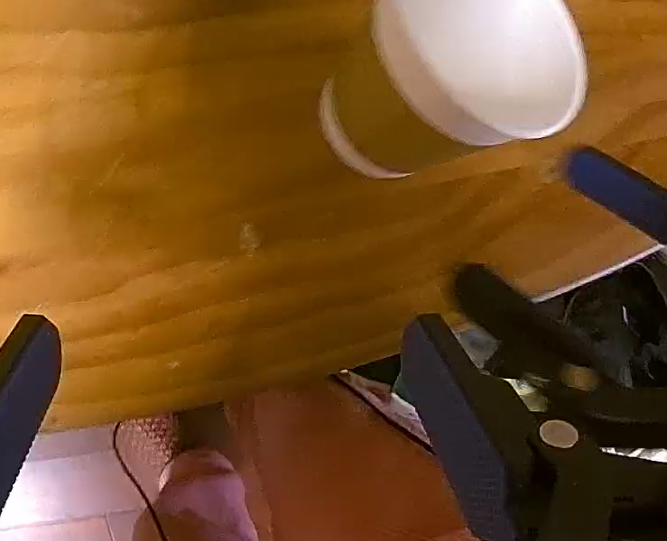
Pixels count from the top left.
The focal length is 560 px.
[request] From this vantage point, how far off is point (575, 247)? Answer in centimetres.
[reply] 25.7 cm.
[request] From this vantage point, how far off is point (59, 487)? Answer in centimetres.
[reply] 78.4 cm.
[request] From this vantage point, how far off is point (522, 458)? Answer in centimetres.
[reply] 8.1 cm.
